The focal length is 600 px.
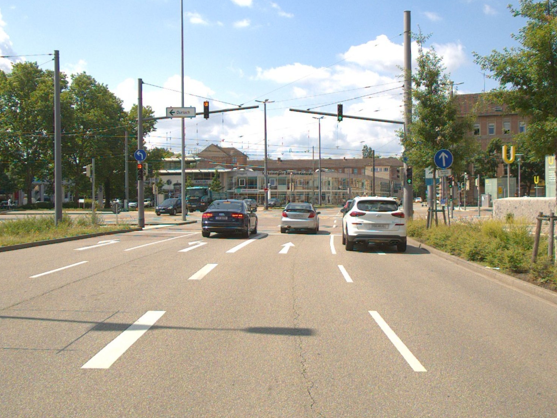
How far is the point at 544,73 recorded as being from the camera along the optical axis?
36.6ft

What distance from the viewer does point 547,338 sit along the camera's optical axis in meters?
7.01

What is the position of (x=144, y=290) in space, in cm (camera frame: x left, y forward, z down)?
(226, 1013, 130)

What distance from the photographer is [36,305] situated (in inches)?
334

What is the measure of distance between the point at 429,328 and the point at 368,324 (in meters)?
0.76

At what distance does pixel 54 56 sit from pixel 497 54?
61.1ft

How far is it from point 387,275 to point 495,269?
7.67 ft

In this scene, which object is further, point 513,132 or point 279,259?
point 279,259

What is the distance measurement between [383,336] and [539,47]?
6973 mm

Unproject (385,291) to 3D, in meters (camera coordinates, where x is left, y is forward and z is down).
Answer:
(-1.85, 10.45, 1.36)

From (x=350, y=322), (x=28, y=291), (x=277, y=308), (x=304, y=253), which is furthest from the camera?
(x=304, y=253)

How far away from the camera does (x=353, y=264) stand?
1467cm

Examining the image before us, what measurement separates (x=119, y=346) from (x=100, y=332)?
0.72 m

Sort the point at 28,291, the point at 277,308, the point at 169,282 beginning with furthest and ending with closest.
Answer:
the point at 169,282 > the point at 28,291 > the point at 277,308

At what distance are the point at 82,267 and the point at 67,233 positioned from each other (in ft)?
29.0

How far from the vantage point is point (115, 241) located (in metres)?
21.1

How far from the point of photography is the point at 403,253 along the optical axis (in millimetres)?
18044

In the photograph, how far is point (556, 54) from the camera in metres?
11.5

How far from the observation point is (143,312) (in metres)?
8.23

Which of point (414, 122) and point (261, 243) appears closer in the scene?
point (261, 243)

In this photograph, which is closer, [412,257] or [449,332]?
[449,332]

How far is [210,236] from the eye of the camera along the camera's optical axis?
81.0ft

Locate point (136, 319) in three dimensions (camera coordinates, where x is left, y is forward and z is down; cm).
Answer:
(181, 772, 135)
